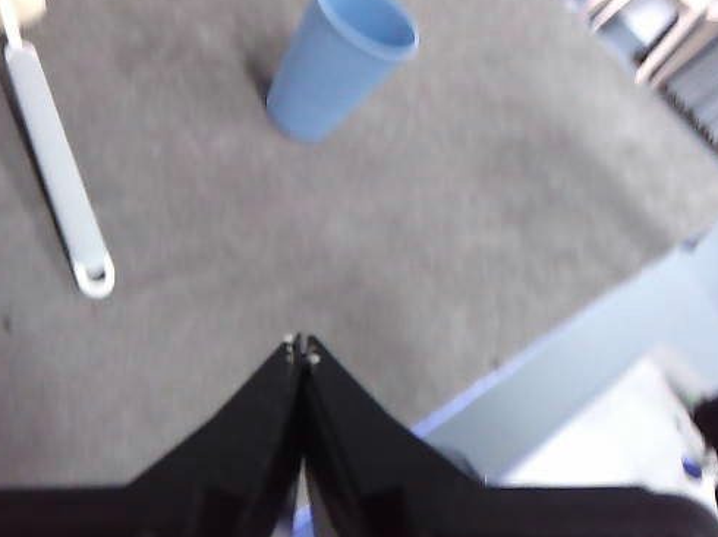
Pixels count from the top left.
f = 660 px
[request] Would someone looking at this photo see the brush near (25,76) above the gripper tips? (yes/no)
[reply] Yes.
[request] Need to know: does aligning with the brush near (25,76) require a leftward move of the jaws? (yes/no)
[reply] Yes.
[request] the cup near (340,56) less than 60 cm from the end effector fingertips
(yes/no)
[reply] Yes.
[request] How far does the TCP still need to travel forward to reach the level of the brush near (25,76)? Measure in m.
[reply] 0.285 m forward.
